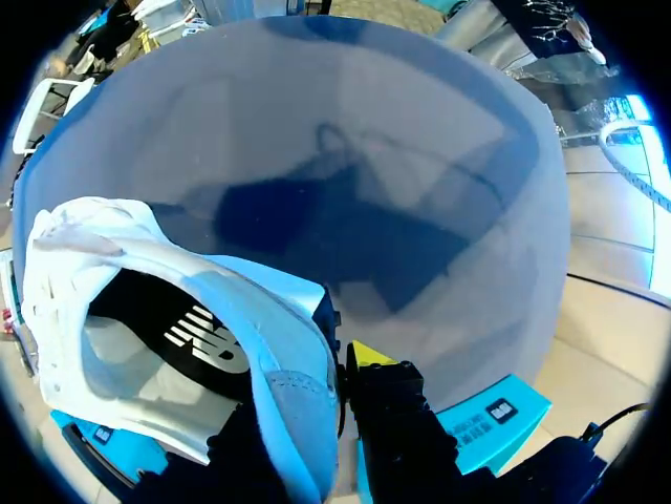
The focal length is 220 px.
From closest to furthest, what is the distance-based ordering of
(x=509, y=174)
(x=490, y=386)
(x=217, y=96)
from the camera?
(x=217, y=96) < (x=509, y=174) < (x=490, y=386)

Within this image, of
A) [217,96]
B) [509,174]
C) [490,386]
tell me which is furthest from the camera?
[490,386]

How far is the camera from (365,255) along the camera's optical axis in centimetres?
22.4

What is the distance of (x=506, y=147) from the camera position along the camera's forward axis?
241mm

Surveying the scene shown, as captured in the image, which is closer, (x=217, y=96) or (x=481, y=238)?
(x=217, y=96)

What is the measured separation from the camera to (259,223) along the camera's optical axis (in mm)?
202

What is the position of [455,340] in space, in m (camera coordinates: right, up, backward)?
(0.173, -0.118, -0.265)

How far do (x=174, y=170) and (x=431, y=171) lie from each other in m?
0.285

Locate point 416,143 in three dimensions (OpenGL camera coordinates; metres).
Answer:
(0.095, 0.130, -0.216)

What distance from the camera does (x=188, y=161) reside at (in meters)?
0.179

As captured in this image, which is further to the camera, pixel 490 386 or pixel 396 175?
pixel 490 386

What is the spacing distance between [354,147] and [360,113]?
43 millimetres

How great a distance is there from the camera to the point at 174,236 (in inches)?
7.40

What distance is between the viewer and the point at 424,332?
0.252 m

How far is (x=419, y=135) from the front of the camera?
216mm

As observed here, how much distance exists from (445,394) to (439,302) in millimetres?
182

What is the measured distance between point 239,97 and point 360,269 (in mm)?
230

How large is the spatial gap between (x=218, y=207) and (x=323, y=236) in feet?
0.358

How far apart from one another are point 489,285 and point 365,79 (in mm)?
318

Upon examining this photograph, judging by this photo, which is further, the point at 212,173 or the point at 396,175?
the point at 396,175

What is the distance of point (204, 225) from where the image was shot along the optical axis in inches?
7.60

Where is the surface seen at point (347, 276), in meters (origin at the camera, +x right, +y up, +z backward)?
(0.014, -0.020, -0.224)

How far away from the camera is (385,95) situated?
0.202 m
